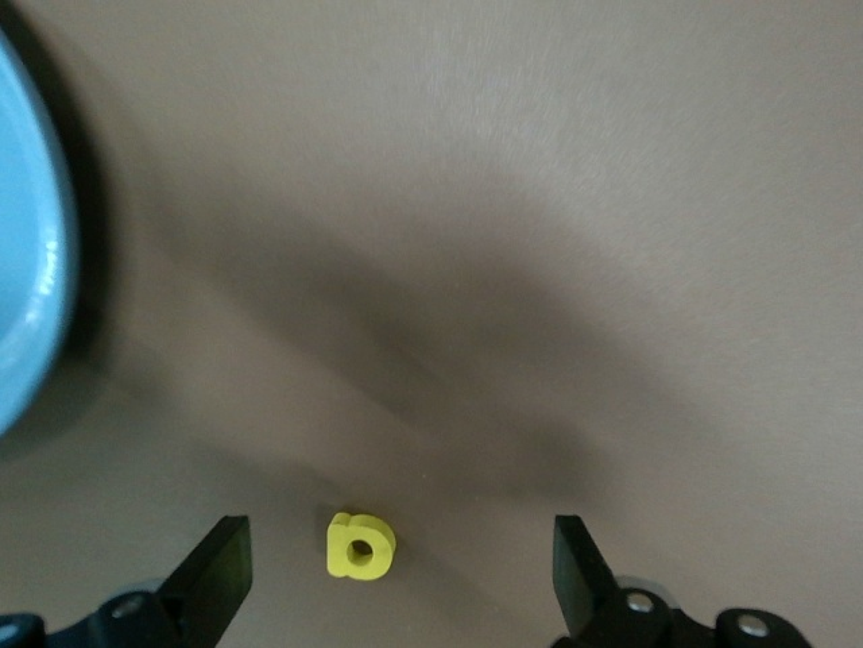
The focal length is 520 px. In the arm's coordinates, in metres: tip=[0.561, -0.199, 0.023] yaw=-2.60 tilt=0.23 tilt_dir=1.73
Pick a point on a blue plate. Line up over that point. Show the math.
Blue plate: pixel (22, 289)
Where the gripper would land: (415, 471)
Gap right in the picture: about -0.136 m
Gap up in the picture: about 0.070 m
Picture right, in the arm's axes = (cos(yaw), sin(yaw)) = (cos(-2.60), sin(-2.60)) = (-0.857, -0.516)
Picture up, in the arm's axes = (-sin(yaw), cos(yaw)) = (0.516, -0.857)
Move = gap right * picture right + gap up * picture up = -0.136 * (-0.857, -0.516) + 0.070 * (0.516, -0.857) = (0.153, 0.010) m
Target = tip + move = (0.561, -0.199) + (0.153, 0.010) = (0.714, -0.189) m
Length of the move = sqrt(0.153^2 + 0.010^2) = 0.153 m
Lined up before the move (within 0.02 m)? 0.153 >= 0.02, so no
